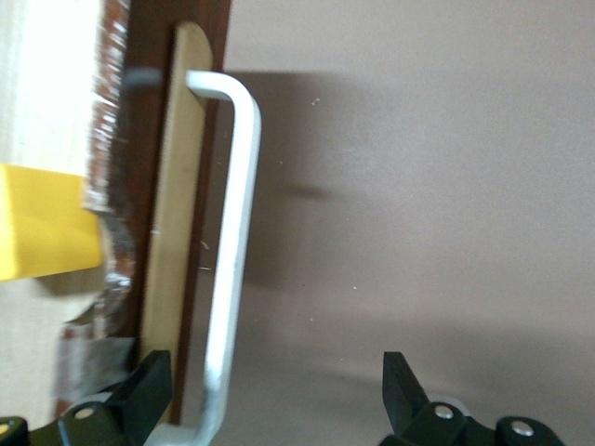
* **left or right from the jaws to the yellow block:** Left
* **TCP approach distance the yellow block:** 0.2 inches
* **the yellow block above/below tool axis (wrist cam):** Up: 2.3 inches
